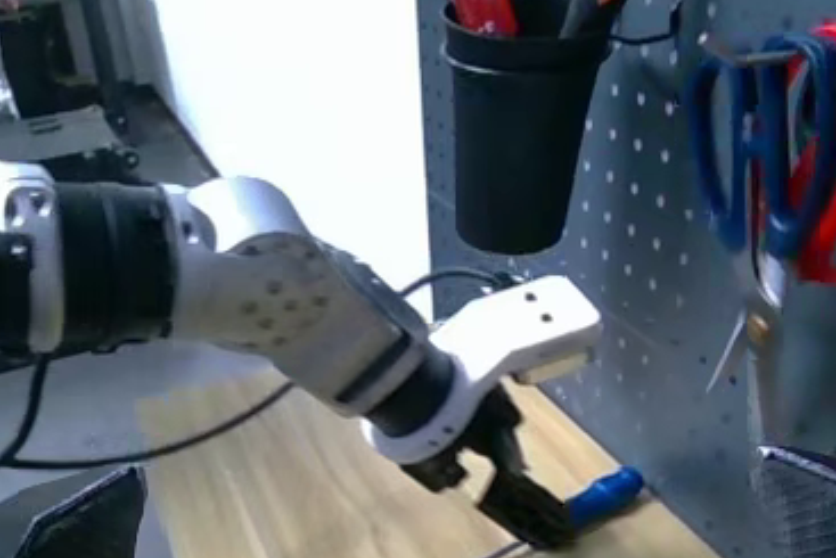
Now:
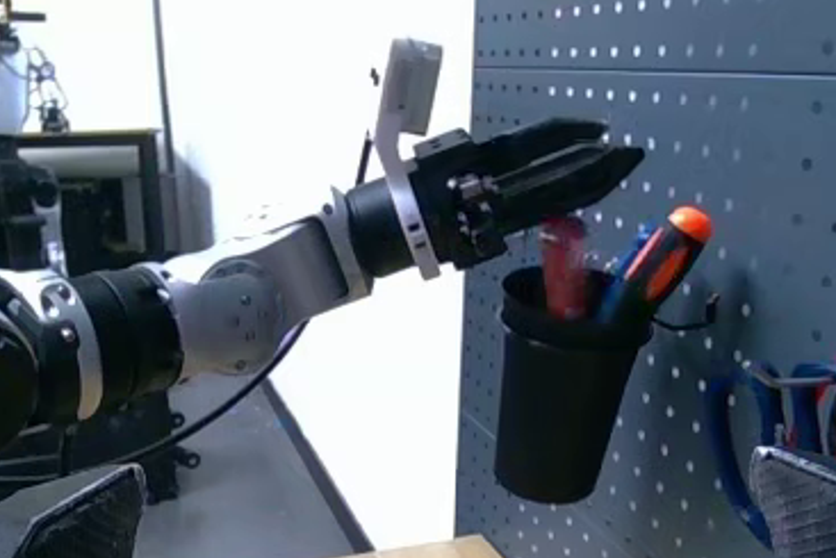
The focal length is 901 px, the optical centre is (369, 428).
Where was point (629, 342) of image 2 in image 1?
[586, 59]
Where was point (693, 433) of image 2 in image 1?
[662, 164]
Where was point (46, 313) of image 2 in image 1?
moved
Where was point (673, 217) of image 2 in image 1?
out of view
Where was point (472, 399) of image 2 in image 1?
[439, 176]
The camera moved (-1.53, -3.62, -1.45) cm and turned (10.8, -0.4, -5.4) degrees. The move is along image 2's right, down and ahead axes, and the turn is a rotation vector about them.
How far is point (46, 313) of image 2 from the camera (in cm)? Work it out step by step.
Same point in image 1: it moved, so can't triangulate
Depth ≈ 37.3 cm
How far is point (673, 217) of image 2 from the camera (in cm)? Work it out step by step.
Same point in image 1: out of view, so can't triangulate
Depth ≈ 42.1 cm
